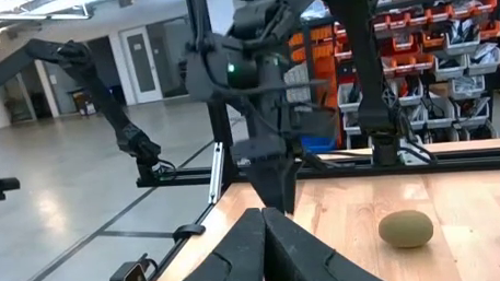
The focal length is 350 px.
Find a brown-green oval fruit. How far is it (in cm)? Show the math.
Position in the image: (406, 231)
Endpoints: (405, 211), (405, 247)
Size in pixels = 247 − 211 = 36 px
True size ≈ 5.1 cm
Depth = focal length × true size / size in pixels = 350 × 5.1 / 36 = 49.6 cm
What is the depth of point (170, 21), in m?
5.245
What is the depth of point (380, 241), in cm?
53.9
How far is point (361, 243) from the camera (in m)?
0.542
